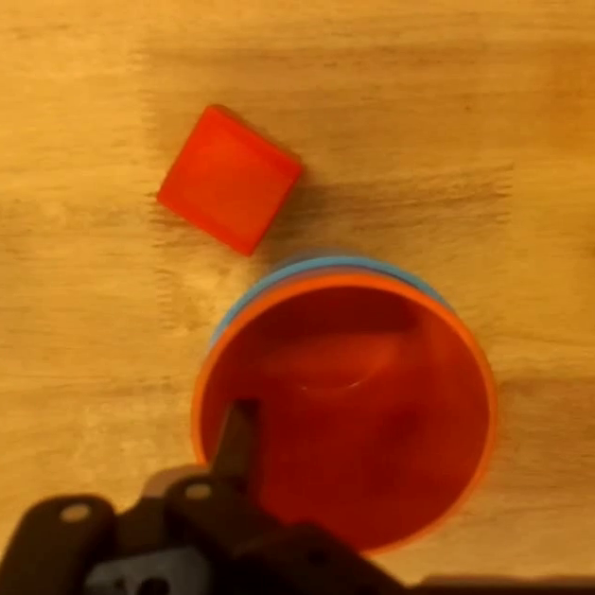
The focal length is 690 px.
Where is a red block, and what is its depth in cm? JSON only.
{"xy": [230, 178], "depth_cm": 23.0}
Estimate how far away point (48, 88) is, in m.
0.246
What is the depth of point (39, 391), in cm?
28.3
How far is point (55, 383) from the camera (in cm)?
28.2
